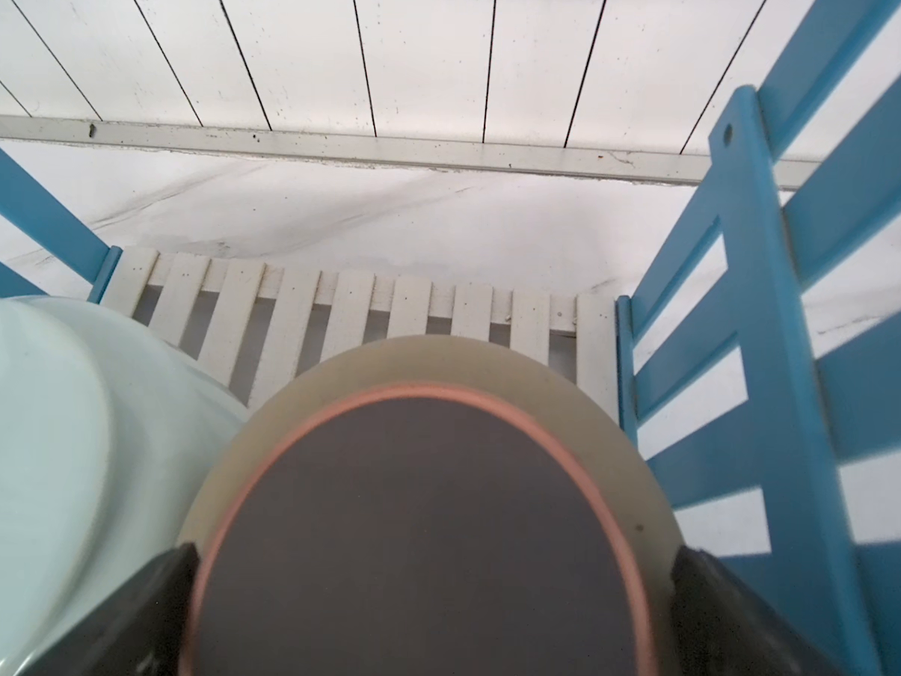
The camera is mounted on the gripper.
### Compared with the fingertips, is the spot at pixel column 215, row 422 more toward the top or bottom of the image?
top

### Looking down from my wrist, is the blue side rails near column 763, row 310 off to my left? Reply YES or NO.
NO

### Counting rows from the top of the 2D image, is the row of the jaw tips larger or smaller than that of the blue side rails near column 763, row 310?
larger

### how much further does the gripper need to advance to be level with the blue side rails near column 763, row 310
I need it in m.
0.052

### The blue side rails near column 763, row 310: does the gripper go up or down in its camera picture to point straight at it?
up

